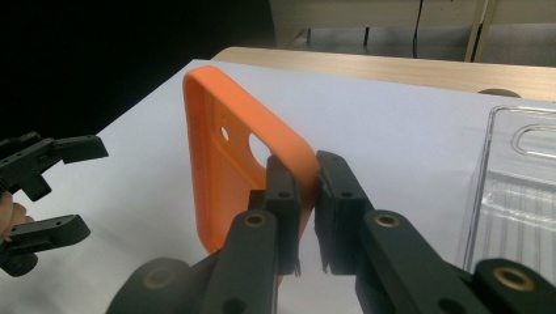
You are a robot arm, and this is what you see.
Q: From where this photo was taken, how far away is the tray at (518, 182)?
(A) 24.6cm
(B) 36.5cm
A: A
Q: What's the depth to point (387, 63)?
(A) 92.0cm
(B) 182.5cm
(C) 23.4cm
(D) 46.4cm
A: D
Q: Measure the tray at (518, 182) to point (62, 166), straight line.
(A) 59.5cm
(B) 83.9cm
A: A
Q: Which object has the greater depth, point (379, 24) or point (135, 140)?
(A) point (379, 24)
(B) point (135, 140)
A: A
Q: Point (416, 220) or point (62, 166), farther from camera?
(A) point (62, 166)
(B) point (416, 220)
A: A
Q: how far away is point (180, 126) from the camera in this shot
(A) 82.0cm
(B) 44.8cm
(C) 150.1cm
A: B
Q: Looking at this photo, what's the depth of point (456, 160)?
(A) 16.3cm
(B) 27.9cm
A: B
